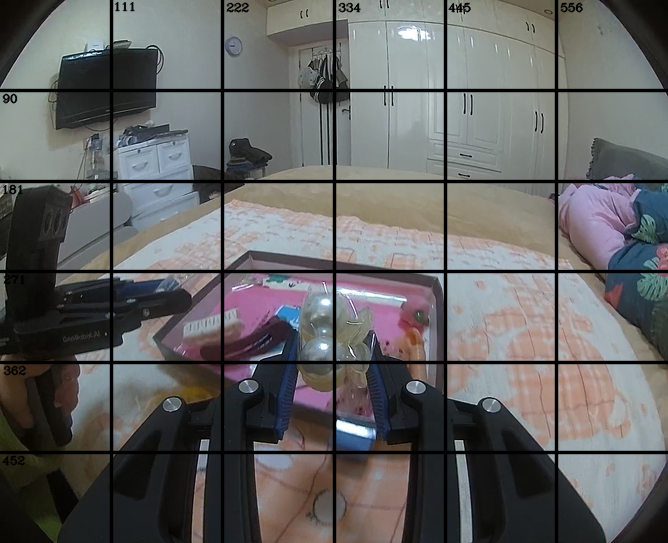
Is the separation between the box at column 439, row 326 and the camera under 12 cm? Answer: no
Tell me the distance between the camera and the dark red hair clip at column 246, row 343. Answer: approx. 25.3 cm
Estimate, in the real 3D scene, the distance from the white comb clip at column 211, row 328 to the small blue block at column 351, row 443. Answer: approx. 18.7 cm
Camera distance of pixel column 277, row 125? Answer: approx. 278.3 cm
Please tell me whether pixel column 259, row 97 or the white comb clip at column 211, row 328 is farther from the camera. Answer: pixel column 259, row 97
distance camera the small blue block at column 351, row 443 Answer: approx. 15.4 cm
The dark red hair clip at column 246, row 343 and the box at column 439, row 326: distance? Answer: approx. 21.1 cm
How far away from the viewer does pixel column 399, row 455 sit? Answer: approx. 17.0 cm
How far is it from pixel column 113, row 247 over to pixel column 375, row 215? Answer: approx. 77.3 cm
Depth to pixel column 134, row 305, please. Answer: approx. 13.1 cm
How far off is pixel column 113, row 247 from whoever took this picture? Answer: approx. 54.8 cm
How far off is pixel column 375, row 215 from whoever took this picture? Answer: approx. 67.3 cm
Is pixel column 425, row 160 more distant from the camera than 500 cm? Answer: no
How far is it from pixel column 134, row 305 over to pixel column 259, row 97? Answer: approx. 304.0 cm
